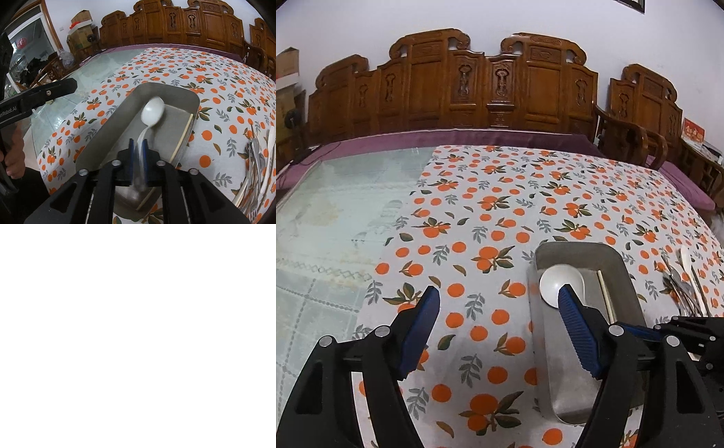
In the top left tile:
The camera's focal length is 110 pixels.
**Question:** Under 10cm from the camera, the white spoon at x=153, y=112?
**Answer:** no

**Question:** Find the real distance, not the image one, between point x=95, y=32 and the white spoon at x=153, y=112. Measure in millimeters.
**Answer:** Just about 2145mm.

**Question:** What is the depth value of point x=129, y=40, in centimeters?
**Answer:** Approximately 122.1cm.

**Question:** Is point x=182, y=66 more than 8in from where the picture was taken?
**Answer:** yes

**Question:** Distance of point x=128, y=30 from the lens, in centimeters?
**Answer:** Around 111.7cm.

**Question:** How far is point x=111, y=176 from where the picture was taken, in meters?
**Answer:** It's roughly 0.064m from the lens.

